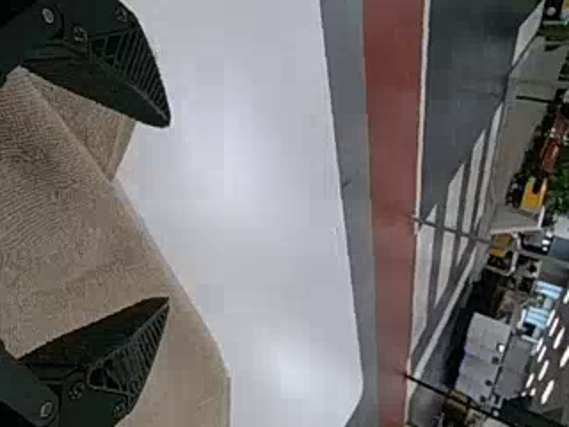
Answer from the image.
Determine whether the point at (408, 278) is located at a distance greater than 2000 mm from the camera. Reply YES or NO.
YES.
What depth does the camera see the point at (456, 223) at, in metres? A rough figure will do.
5.15 m.
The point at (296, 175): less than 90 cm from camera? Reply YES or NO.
YES.
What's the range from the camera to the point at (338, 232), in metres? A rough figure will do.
0.55 m.
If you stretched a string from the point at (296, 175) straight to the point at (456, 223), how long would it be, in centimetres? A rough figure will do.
528 cm.
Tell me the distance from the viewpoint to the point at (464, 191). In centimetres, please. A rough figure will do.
509 cm.
